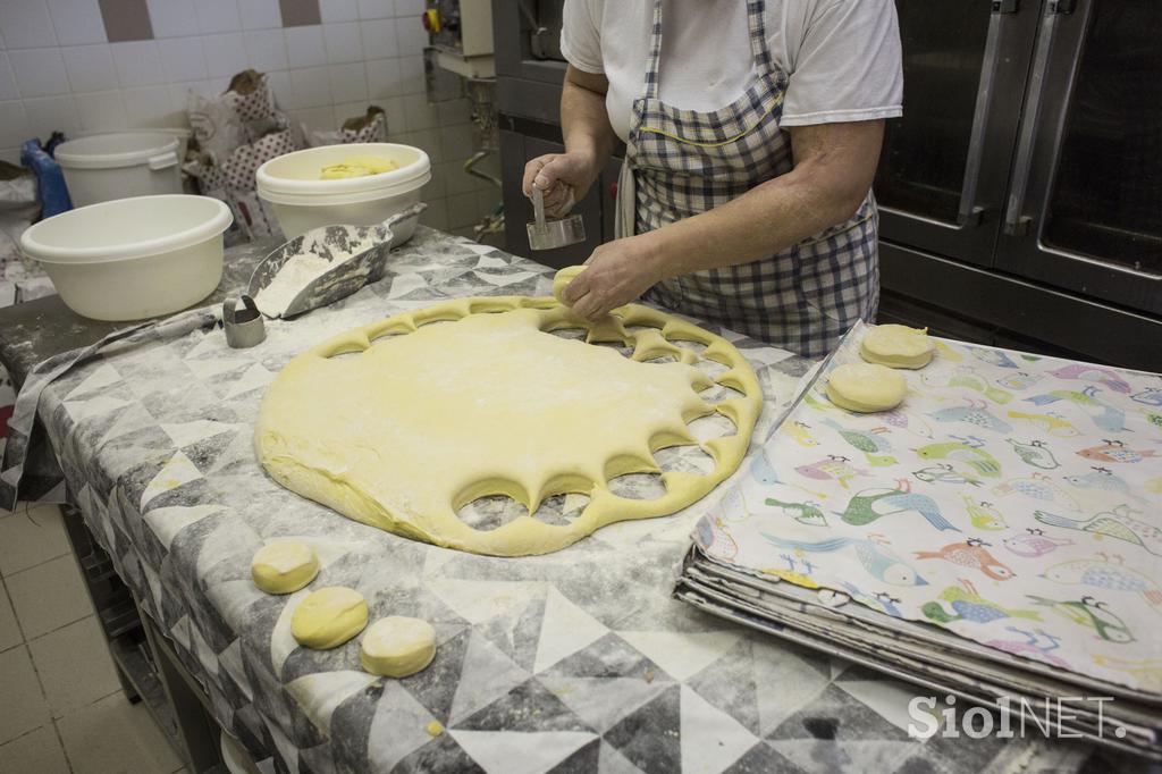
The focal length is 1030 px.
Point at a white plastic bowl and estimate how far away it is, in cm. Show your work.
Position in the image: (134, 254)
Edge pixels: (30, 257), (220, 245)
Size in the image = √((220 − 30)² + (257 − 245)²) = 190 px
Real size ≈ 36.0 cm
Distance from the camera = focal length × real size ÷ size in the image = 1030 × 36.0 ÷ 190 = 195.2 cm
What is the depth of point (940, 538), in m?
1.246
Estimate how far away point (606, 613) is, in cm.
125.0
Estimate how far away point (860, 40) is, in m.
1.564
